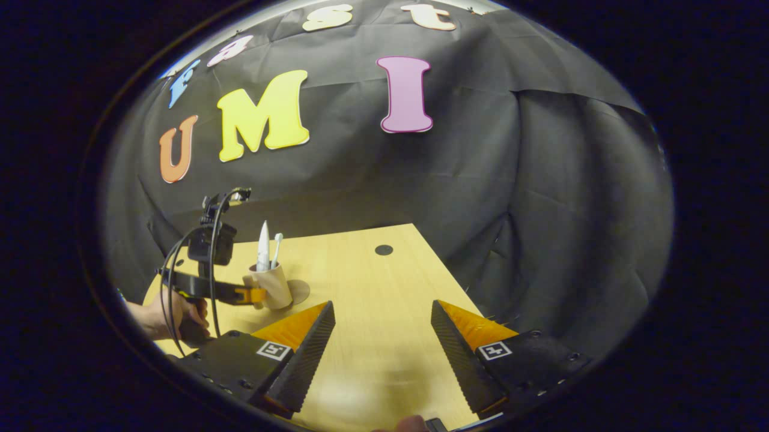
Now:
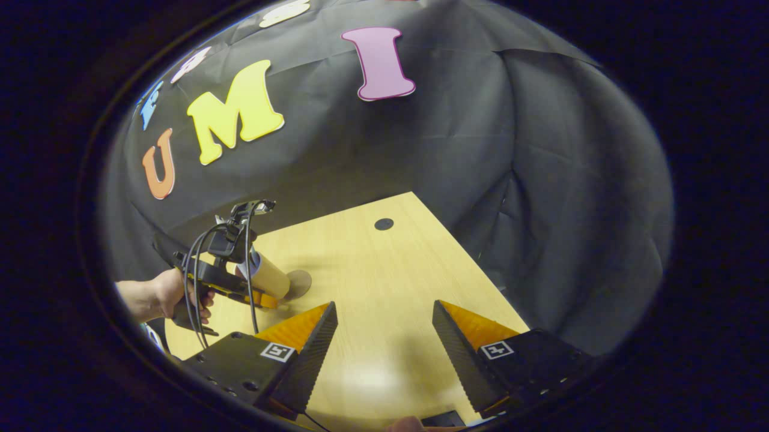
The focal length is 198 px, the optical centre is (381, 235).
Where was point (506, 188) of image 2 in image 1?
[500, 229]
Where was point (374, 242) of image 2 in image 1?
[373, 264]
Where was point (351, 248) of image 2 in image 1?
[350, 267]
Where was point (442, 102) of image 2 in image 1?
[454, 142]
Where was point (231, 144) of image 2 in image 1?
[253, 147]
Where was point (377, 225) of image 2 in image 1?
[377, 250]
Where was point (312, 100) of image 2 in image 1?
[339, 122]
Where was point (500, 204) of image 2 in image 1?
[493, 244]
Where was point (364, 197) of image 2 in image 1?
[368, 222]
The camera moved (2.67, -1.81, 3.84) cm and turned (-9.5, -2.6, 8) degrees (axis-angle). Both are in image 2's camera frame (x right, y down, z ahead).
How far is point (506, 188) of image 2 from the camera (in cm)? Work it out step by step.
Match in image 1: (500, 229)
Lens distortion: too large to triangulate
Depth ≈ 70.6 cm
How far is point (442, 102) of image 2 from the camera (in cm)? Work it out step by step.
Match in image 1: (454, 142)
Lens distortion: too large to triangulate
Depth ≈ 44.1 cm
